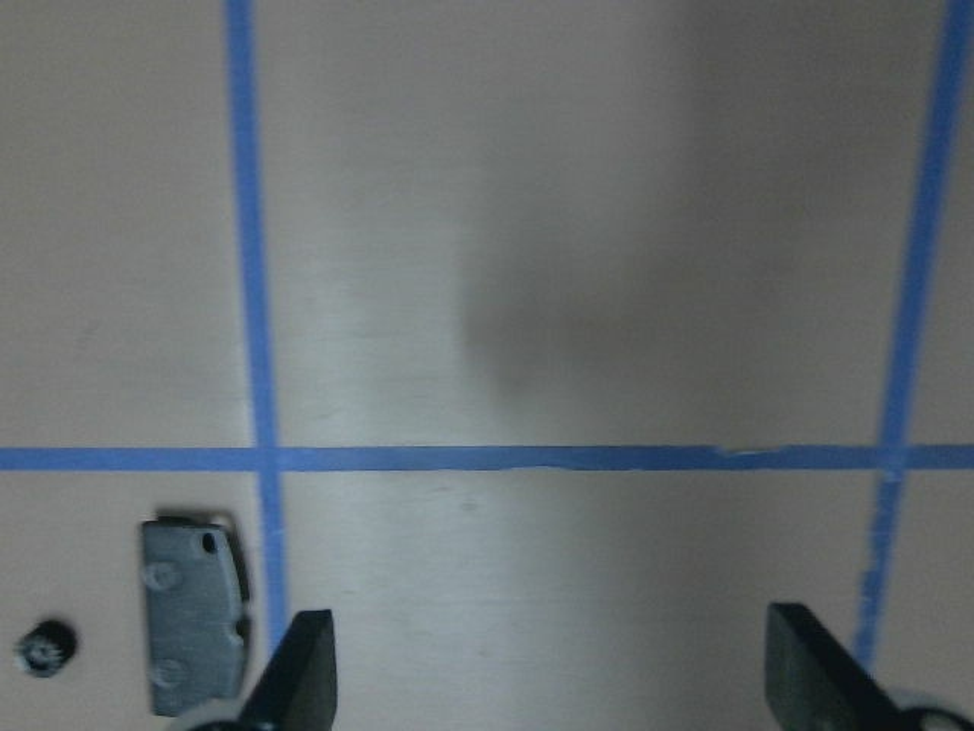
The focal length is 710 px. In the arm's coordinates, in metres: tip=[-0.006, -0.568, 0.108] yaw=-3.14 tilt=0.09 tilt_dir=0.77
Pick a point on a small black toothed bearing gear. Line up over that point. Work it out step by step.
Small black toothed bearing gear: pixel (49, 646)
Where the gripper would land: (545, 461)
Offset right in the picture ≈ -0.213 m
Offset up in the picture ≈ -0.083 m
Picture right, in the arm's axes = (cos(yaw), sin(yaw)) = (cos(-3.14), sin(-3.14)) = (-1.000, -0.002)
Picture up, in the arm's axes = (-sin(yaw), cos(yaw)) = (0.002, -1.000)
Move = offset right × picture right + offset up × picture up = -0.213 × (-1.000, -0.002) + (-0.083) × (0.002, -1.000) = (0.213, 0.083) m
Goal = tip + move = (-0.006, -0.568) + (0.213, 0.083) = (0.207, -0.485) m
Distance to move = √(0.213² + 0.083²) = 0.229 m
Lined up already (within 0.02 m)? 0.229 ≥ 0.02, so no
